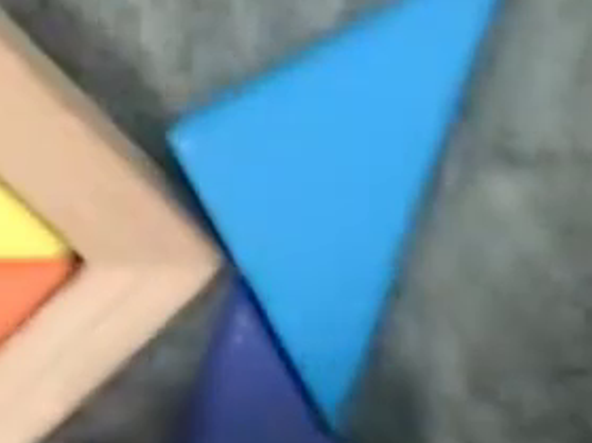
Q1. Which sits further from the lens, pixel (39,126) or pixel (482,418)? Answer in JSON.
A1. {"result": "pixel (482,418)"}

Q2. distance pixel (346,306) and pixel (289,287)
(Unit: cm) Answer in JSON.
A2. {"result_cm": 0.6}

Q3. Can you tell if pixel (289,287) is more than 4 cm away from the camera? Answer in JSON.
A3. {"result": true}

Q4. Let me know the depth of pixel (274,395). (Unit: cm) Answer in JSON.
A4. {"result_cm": 10.3}

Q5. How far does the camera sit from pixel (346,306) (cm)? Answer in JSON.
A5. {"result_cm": 10.1}

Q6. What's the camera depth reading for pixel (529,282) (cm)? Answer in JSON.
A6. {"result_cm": 10.9}

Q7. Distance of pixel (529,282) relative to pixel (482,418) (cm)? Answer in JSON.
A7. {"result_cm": 1.7}

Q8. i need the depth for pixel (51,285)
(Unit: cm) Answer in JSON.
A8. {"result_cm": 9.5}

